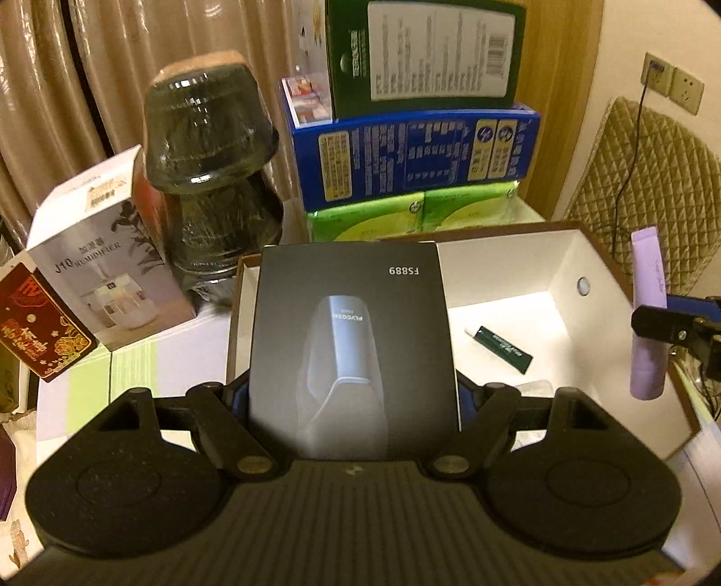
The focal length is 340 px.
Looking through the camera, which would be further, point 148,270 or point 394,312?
point 148,270

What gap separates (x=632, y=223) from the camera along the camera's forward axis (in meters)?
0.612

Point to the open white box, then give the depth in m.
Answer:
(518, 266), 0.329 m

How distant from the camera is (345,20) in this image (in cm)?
20.8

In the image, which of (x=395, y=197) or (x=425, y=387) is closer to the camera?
(x=425, y=387)

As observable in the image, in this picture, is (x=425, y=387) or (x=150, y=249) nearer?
(x=425, y=387)

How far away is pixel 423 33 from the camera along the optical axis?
22.8 cm

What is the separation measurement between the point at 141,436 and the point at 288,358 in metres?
0.062

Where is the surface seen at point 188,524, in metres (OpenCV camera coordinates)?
(-0.027, 0.039, 0.040)

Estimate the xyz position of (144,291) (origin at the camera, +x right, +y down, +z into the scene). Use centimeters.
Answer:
(-22.5, 0.4, 31.1)

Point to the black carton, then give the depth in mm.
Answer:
(352, 334), 119 mm

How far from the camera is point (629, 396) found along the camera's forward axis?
0.757 ft

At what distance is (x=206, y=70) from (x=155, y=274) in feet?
0.679

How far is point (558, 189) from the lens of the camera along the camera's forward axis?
85.3 cm

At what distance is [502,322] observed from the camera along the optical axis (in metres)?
0.355

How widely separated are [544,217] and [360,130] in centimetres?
87.1

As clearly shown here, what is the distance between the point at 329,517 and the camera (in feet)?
0.153

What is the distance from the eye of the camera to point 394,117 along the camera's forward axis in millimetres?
284

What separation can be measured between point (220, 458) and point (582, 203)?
969 mm
